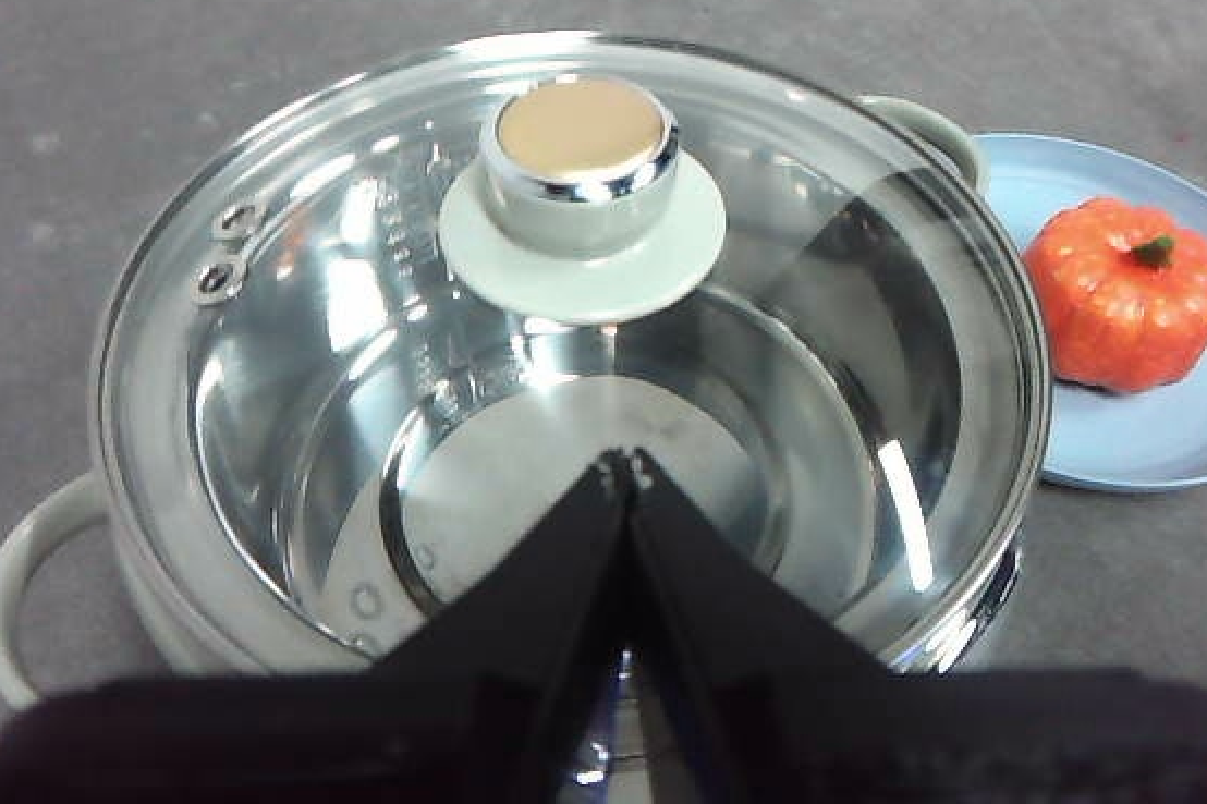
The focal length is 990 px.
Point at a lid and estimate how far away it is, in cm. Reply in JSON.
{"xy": [338, 428], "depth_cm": 31.7}
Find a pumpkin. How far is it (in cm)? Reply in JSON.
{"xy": [1134, 286], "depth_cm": 37.8}
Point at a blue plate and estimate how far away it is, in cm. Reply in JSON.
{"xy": [1205, 428], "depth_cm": 39.6}
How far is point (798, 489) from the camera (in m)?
0.336
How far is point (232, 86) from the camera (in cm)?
55.6
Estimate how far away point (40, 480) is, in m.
0.386
